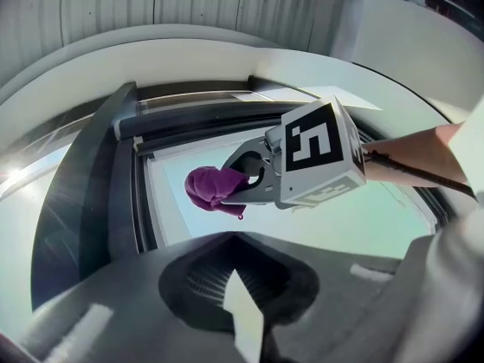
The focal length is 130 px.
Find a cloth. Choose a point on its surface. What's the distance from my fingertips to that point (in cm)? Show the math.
Where the fingertips would meet: pixel (242, 227), depth ≈ 11.0 cm
Cloth: pixel (209, 189), depth ≈ 18.8 cm
Forward = object depth − fingertip depth = 18.8 − 11.0 = 7.8 cm
Right of the fingertips ≈ -4.2 cm
Down from the fingertips ≈ -2.1 cm
Total distance = √(forward² + right² + down²) = √(7.8² + (-4.2)² + (-2.1)²) = 9.1 cm
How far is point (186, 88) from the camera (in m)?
0.815
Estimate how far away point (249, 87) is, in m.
1.032
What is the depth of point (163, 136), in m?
0.237
